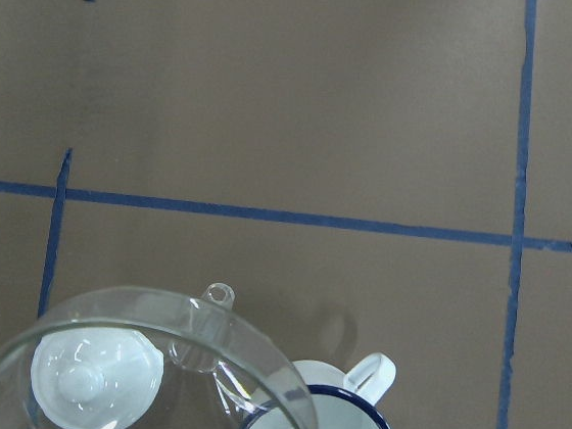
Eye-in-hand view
What is the depth value of the surface at (518, 279), in centimetres?
41.3 cm
Say whether the surface at (526, 329) is located less than 60 cm from the camera that shot this.
yes
distance from camera to the surface at (176, 181), in centimetres?
41.5 cm
From where this photo was taken, how far away is the surface at (112, 411), in centimetres?
36.8 cm
Find the distance between the surface at (138, 171) and the camera. In centimetres, please.
41.5 cm
Give me the range from the camera to the surface at (515, 376). In centimetres, please.
40.8 cm
In this picture, how far from the camera is the surface at (490, 118), in centimetres?
42.2 cm
How far is it from the surface at (518, 279) over to the surface at (138, 171), in centimetres?
34.4 cm
